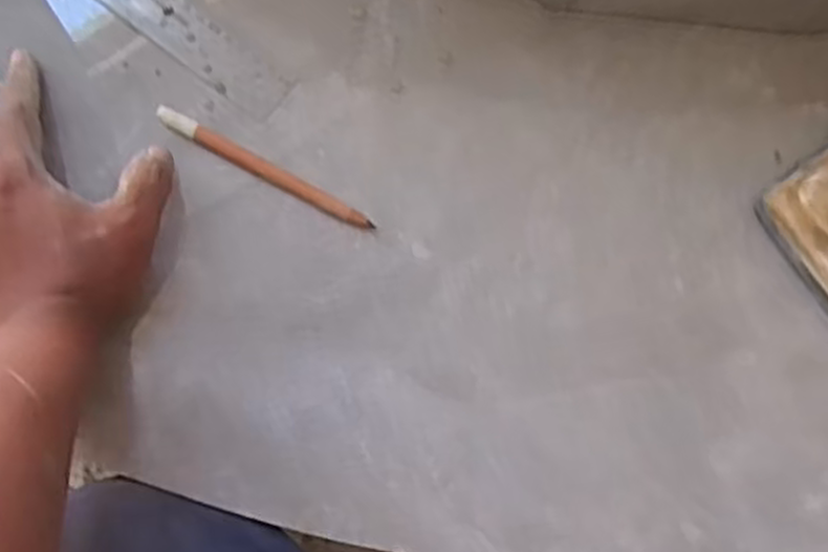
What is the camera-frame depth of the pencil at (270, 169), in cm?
46.5
